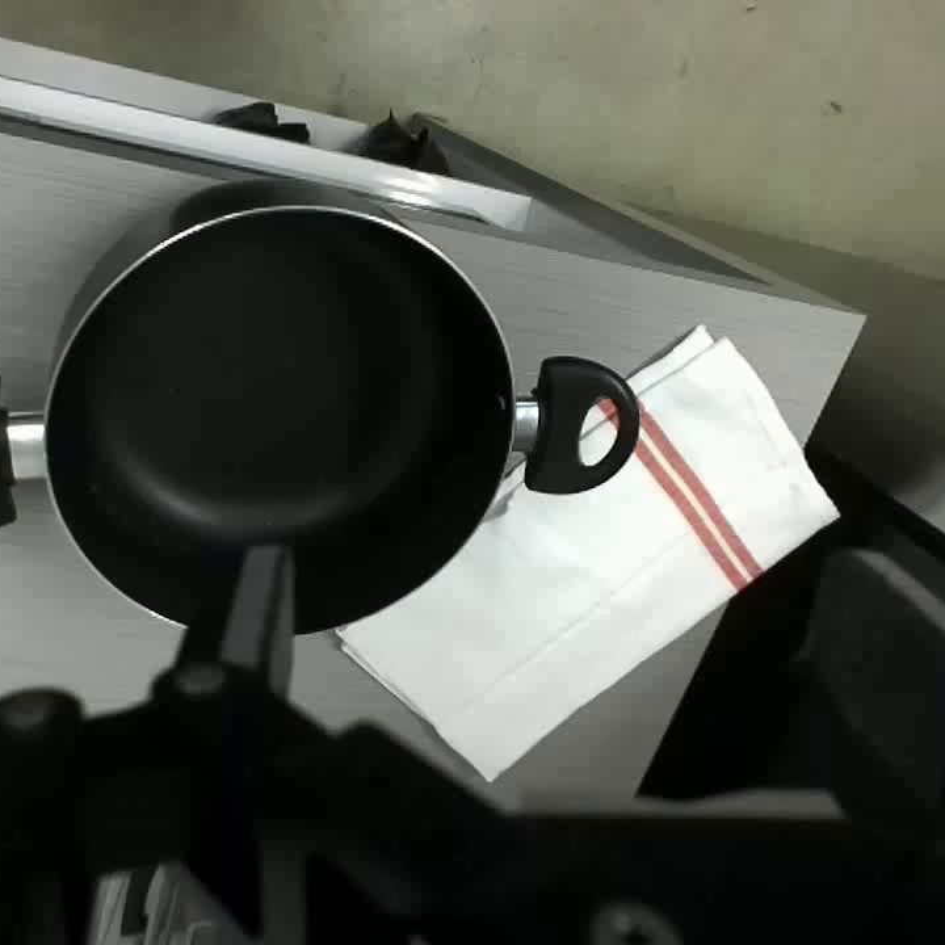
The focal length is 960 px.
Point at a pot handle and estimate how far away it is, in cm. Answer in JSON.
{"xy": [575, 382], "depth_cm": 51.3}
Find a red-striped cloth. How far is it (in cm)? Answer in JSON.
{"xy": [593, 572], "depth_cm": 68.7}
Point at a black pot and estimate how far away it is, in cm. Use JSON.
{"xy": [284, 411], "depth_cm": 57.7}
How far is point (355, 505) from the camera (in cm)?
60.4
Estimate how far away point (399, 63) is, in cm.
135.9
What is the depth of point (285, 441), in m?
0.586
